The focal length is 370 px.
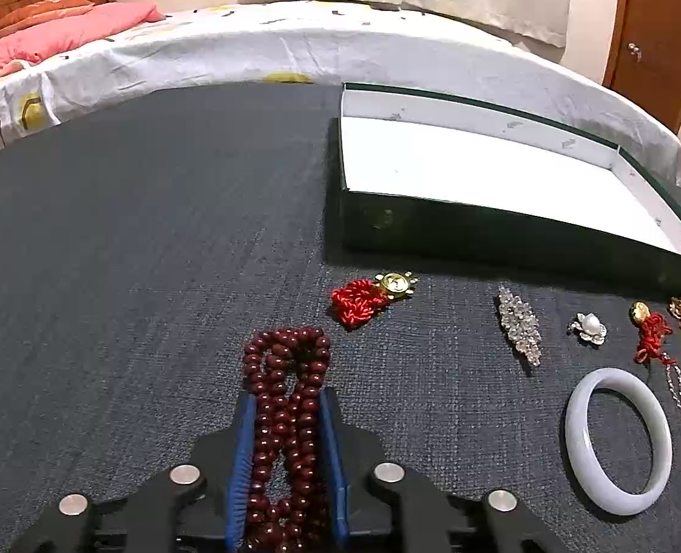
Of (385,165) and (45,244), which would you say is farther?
(385,165)

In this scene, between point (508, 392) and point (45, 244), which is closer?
point (508, 392)

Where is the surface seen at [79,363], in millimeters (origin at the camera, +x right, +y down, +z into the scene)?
(-111, 36, 127)

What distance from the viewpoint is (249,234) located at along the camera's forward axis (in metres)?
0.20

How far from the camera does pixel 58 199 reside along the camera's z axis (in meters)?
0.23

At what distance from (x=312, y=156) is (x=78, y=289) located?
191 mm

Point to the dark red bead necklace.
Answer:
[287,383]

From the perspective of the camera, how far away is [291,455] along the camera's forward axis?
0.11 metres

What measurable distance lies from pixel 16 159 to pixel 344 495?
0.48 meters

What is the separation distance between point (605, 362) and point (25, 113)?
96.9 cm

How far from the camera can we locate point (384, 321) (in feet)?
0.52

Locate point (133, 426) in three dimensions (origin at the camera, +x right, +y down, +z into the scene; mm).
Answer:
(-74, 54, 112)

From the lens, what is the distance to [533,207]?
0.24m

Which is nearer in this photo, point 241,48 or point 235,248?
point 235,248

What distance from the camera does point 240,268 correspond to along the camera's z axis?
0.578 ft

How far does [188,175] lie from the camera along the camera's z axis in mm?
247

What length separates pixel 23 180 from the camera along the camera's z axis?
0.838 ft

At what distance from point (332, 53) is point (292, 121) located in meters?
0.27
